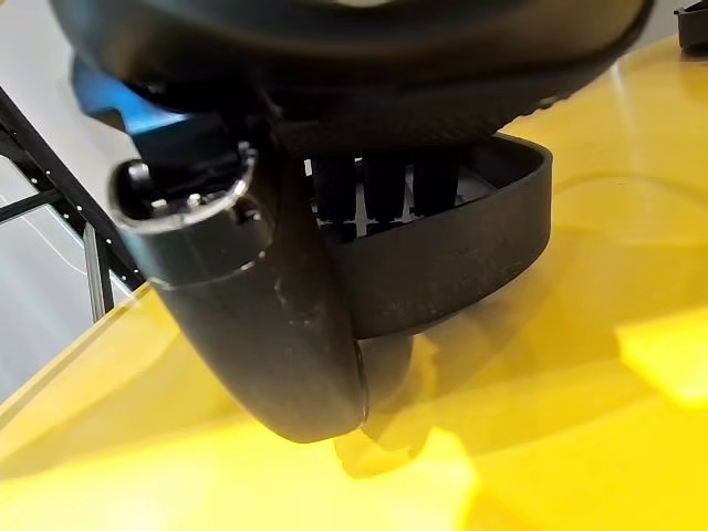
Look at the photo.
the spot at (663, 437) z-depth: 3.3 inches.
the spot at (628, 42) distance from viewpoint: 2.0 inches.
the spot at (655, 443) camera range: 3.2 inches.
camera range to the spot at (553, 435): 3.7 inches.
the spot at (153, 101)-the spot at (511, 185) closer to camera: The spot at (153, 101).
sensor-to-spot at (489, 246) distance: 3.4 inches.
